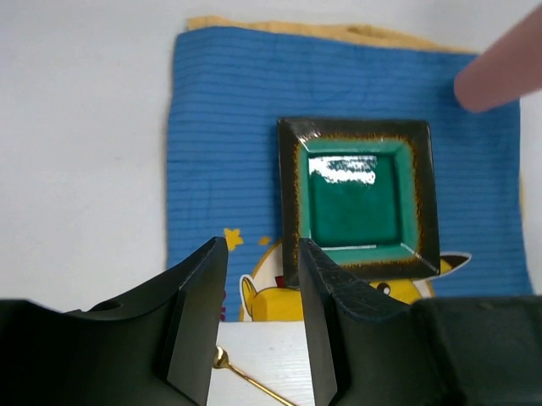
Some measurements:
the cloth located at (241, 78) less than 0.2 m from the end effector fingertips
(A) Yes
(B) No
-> B
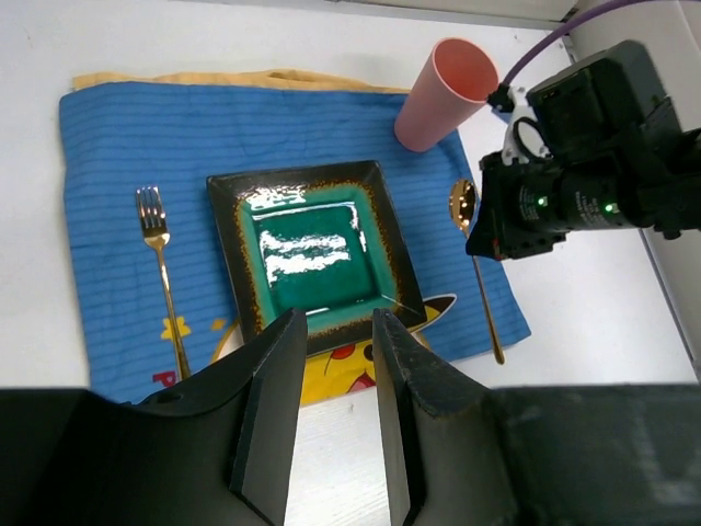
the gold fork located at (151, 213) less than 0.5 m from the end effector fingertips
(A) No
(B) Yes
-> B
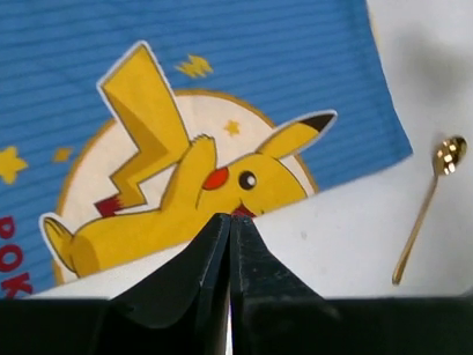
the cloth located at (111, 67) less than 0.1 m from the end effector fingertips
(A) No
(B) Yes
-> A
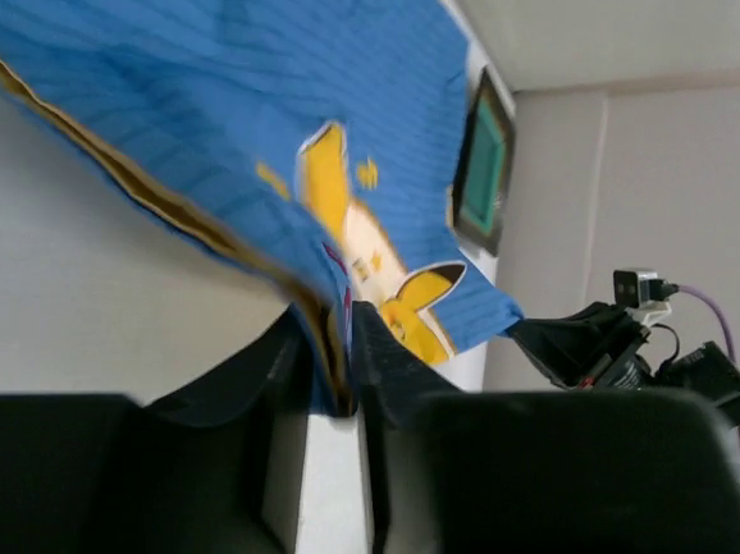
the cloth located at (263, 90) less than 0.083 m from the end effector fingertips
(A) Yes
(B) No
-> B
